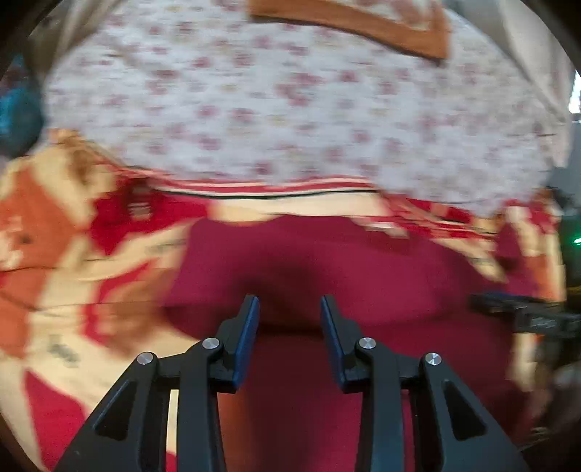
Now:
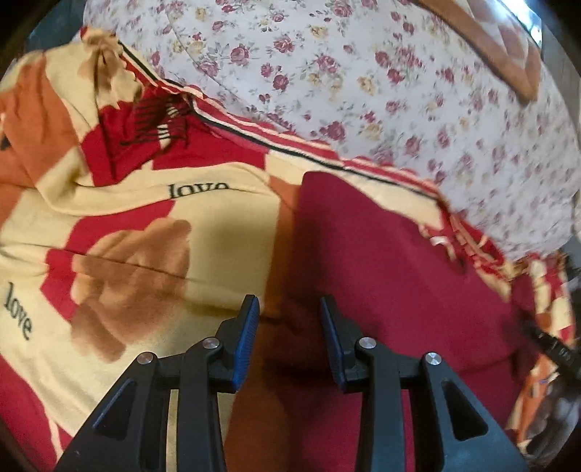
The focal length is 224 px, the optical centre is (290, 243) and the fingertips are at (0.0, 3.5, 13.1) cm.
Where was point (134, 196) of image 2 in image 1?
[130, 259]
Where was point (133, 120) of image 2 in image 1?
[113, 206]
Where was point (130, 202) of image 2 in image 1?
[128, 263]
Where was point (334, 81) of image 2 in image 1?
[250, 127]
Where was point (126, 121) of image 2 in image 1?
[108, 208]
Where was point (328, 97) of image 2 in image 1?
[249, 142]
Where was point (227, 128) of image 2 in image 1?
[183, 193]
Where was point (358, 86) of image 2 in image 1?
[271, 123]
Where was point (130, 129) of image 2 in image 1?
[112, 213]
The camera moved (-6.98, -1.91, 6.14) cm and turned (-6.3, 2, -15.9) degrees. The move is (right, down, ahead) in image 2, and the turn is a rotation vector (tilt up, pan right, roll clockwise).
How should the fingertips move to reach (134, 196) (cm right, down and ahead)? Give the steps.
Same point in image 1: (130, 259)
Lens distortion: too large to triangulate
Depth ≈ 16.3 cm
Right of the camera ≈ -14.2 cm
Down from the camera ≈ -4.3 cm
From the fingertips = (right, down, depth) - fingertips = (-14.2, -4.3, 16.3) - (0.0, 3.5, 13.1) = (-14.2, -7.8, 3.2) cm
Between the fingers? no
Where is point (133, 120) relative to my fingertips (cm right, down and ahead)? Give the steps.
Same point in image 1: (113, 206)
Lens distortion: too large to triangulate
Depth ≈ 16.4 cm
Right of the camera ≈ -16.5 cm
Down from the camera ≈ -12.9 cm
From the fingertips = (right, down, depth) - fingertips = (-16.5, -12.9, 16.4) - (0.0, 3.5, 13.1) = (-16.5, -16.4, 3.3) cm
Between the fingers? no
